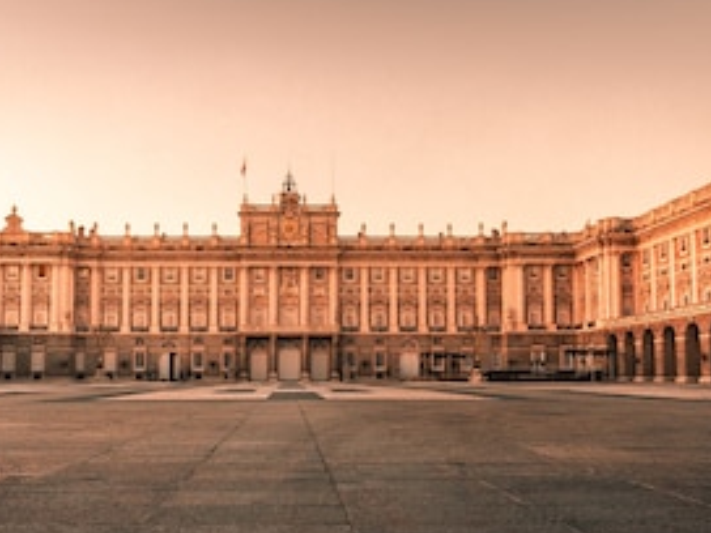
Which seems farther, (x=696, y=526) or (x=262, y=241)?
(x=262, y=241)

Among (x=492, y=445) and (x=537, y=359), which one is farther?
(x=537, y=359)

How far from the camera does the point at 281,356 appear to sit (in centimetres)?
7616

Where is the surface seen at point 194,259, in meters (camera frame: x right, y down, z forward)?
(-16.87, -0.43, 77.78)

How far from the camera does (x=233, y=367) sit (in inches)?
2990

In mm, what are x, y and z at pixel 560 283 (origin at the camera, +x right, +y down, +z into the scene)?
(20841, 2061, 77864)

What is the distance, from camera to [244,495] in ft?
18.5

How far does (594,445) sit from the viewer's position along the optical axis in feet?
31.2

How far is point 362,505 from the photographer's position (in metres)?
5.23

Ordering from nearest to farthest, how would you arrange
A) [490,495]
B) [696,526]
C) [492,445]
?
[696,526] < [490,495] < [492,445]

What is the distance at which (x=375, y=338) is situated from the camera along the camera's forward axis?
77480 millimetres

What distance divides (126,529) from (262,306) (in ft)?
241

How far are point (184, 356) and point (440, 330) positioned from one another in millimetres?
26643

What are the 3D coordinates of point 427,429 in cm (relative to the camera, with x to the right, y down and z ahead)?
(112, 261, 1168)

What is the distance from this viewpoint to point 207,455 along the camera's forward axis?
8097mm

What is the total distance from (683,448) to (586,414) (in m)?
7.59

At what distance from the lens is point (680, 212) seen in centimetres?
6137

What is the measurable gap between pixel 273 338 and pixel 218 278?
8.82m

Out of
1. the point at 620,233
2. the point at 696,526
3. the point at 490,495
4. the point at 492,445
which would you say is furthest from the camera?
the point at 620,233

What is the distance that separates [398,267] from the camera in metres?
79.2

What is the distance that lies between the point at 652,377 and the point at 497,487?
60110 mm

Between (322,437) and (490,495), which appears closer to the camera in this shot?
(490,495)

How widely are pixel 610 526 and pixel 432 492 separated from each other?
1579mm
